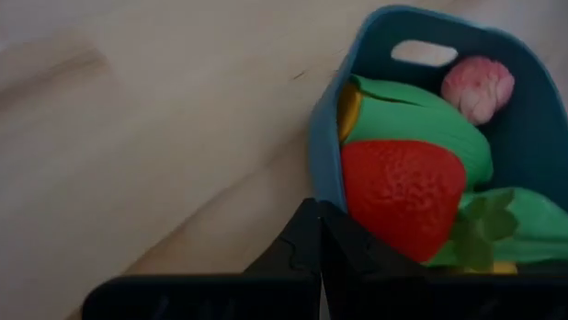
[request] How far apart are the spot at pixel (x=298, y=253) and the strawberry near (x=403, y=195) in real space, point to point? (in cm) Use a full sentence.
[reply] In the real scene, the spot at pixel (x=298, y=253) and the strawberry near (x=403, y=195) are separated by 5.3 cm, point to point.
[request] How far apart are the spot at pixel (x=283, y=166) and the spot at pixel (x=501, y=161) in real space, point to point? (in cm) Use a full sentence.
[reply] In the real scene, the spot at pixel (x=283, y=166) and the spot at pixel (x=501, y=161) are separated by 11.0 cm, point to point.
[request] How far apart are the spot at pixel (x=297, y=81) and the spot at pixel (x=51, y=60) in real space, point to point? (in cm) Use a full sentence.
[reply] In the real scene, the spot at pixel (x=297, y=81) and the spot at pixel (x=51, y=60) are separated by 10.8 cm, point to point.
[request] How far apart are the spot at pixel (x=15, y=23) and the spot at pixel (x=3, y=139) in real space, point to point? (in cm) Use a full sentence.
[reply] In the real scene, the spot at pixel (x=15, y=23) and the spot at pixel (x=3, y=139) are separated by 4.8 cm, point to point.
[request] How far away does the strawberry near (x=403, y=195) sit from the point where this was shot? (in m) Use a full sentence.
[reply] In camera coordinates, the strawberry near (x=403, y=195) has a depth of 0.102 m.
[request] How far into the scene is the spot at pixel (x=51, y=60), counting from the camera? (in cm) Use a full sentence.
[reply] The depth of the spot at pixel (x=51, y=60) is 12.1 cm.
